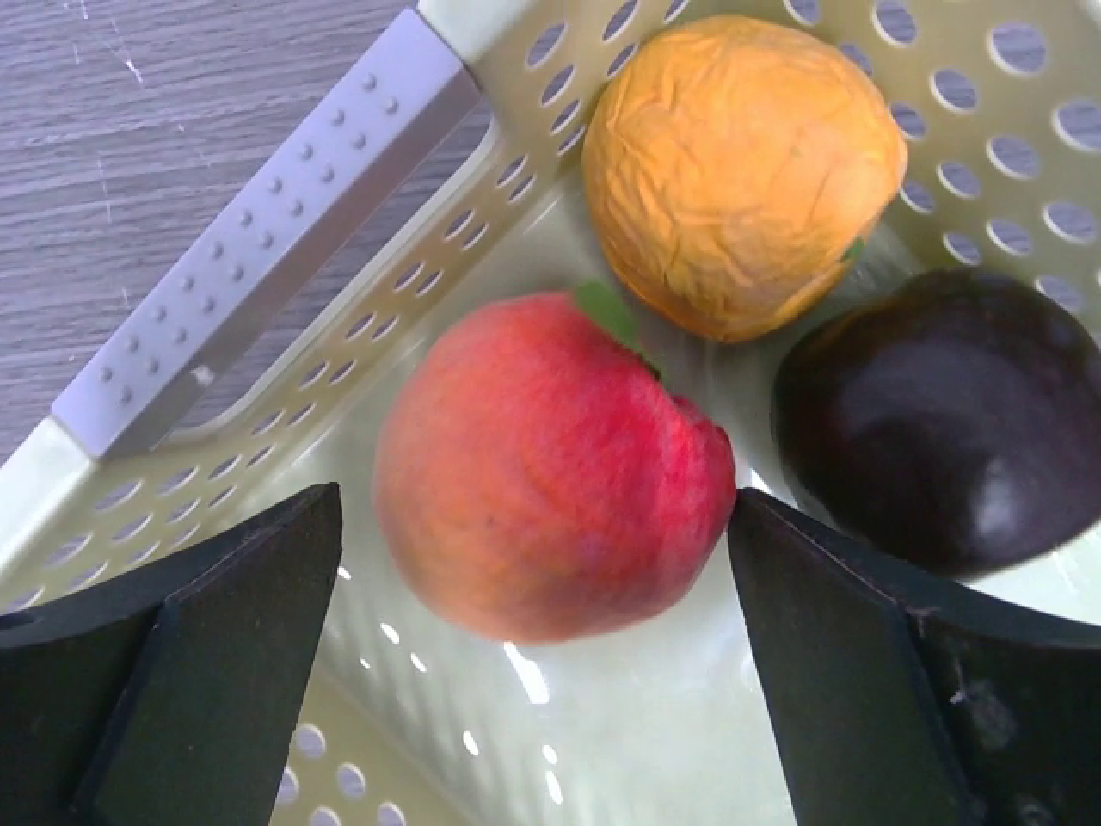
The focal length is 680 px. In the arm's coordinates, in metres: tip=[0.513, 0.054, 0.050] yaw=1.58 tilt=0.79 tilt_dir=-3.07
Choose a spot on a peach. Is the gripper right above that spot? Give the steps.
Peach: at (551, 465)
Going straight down, the gripper lands at: (531, 501)
Error right in the image: about 0.006 m
Error up in the image: about 0.014 m
Image right, in the arm's axes = (cos(yaw), sin(yaw)) = (cos(1.58), sin(1.58)) = (-0.009, 1.000)
Image up, in the arm's axes = (-sin(yaw), cos(yaw)) = (-1.000, -0.009)
Move = error right * image right + error up * image up = 0.006 * (-0.009, 1.000) + 0.014 * (-1.000, -0.009) = (-0.014, 0.006) m
Goal = tip + move = (0.513, 0.054) + (-0.014, 0.006) = (0.499, 0.060) m
Distance to move = sqrt((-0.014)^2 + 0.006^2) = 0.015 m
Lined up (within 0.02 m)? 0.015 < 0.02, so yes
